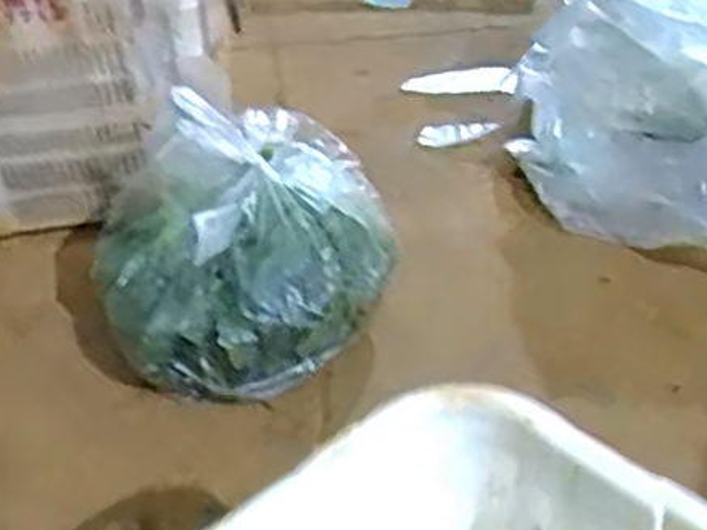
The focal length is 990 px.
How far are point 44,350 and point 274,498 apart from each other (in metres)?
0.700

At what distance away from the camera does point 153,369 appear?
102.8 cm

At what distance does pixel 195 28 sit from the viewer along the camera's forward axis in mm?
1173

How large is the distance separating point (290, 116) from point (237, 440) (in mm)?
394

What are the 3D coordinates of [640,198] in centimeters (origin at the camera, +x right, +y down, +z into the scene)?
(34.8, -8.0, 117.2)

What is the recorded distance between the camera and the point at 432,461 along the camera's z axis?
1.882ft

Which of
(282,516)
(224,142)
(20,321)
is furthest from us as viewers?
(20,321)

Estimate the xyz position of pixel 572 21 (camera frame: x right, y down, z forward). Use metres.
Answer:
(0.304, -0.338, 1.352)

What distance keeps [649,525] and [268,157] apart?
0.684 meters

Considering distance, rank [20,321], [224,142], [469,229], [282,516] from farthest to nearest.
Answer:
[469,229]
[20,321]
[224,142]
[282,516]

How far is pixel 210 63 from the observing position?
1226 mm

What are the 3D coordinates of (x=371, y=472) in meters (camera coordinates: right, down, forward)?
(0.010, 0.117, 0.556)

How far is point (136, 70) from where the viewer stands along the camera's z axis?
119.2cm

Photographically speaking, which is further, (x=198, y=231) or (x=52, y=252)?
(x=52, y=252)

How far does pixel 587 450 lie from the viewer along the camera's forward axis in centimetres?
52.6

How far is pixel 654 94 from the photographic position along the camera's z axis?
49.33 inches

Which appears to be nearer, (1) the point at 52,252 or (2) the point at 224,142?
(2) the point at 224,142

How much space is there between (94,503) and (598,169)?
70.8cm

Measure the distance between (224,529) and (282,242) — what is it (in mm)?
551

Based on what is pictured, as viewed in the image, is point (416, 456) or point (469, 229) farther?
point (469, 229)

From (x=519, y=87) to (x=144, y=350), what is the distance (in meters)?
0.720

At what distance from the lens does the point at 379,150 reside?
1.447 metres

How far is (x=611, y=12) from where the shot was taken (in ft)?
4.203
